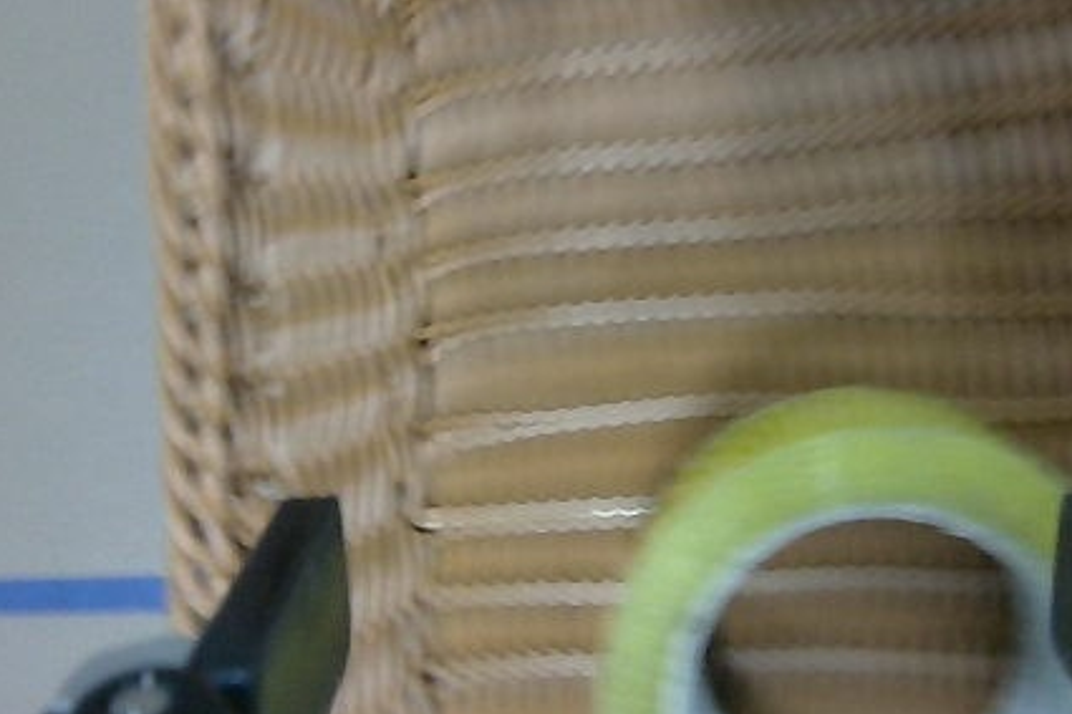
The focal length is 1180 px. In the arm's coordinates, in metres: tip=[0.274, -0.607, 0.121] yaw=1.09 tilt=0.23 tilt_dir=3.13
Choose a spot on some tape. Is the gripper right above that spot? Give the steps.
Tape: at (821, 460)
Going straight down, the gripper lands at: (728, 391)
Gap right in the image ≈ 0.020 m
Gap up in the image ≈ -0.006 m
Image right, in the arm's axes = (cos(yaw), sin(yaw)) = (cos(1.09), sin(1.09)) = (0.462, 0.887)
Image up, in the arm's axes = (-sin(yaw), cos(yaw)) = (-0.887, 0.462)
Move = gap right × image right + gap up × image up = 0.020 × (0.462, 0.887) + (-0.006) × (-0.887, 0.462) = (0.015, 0.015) m
Goal = tip + move = (0.274, -0.607) + (0.015, 0.015) = (0.289, -0.592) m
Length of the move = √(0.015² + 0.015²) = 0.021 m
Lined up (within 0.02 m)? 0.021 ≥ 0.02, so no
